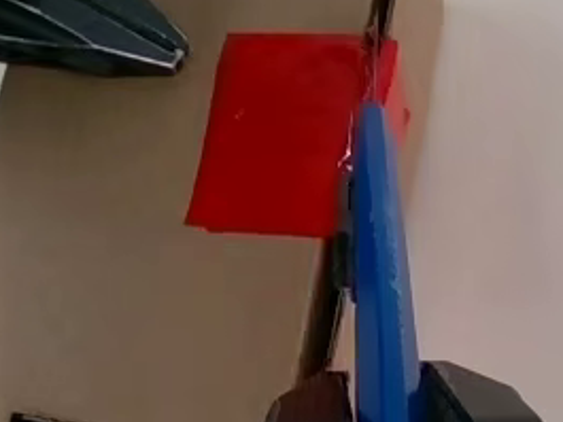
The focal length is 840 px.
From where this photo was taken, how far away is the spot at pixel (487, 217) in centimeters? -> 22.3
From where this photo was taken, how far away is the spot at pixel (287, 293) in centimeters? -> 15.8
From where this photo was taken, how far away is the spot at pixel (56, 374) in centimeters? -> 16.8
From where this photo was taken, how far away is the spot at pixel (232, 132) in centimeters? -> 17.4
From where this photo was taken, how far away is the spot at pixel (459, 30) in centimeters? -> 24.6
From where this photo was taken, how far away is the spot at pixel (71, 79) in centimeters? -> 19.1
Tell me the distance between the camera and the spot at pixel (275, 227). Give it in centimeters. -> 16.3
